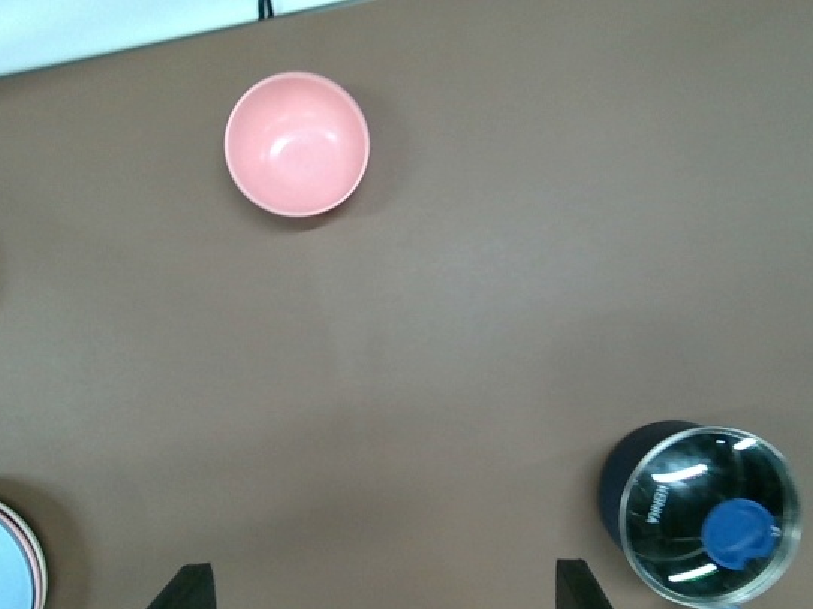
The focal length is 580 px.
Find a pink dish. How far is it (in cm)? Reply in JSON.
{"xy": [295, 133], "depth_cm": 57.5}
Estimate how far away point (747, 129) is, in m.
0.599
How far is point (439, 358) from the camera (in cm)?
60.3
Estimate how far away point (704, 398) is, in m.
0.609
